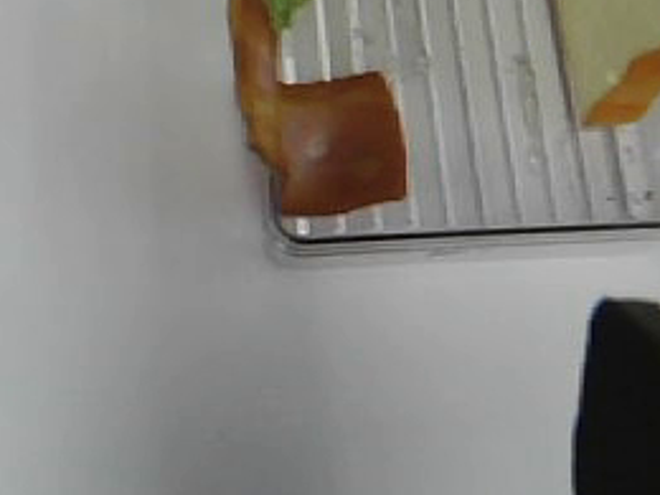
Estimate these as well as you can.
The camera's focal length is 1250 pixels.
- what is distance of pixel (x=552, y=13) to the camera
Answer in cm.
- 41.0 cm.
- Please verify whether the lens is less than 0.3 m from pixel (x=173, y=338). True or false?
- False.
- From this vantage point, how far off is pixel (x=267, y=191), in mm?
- 379 mm.
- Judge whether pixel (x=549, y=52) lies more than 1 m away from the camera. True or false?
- False.
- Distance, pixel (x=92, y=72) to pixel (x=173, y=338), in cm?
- 8.5 cm.
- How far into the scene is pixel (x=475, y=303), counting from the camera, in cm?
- 38.3 cm.
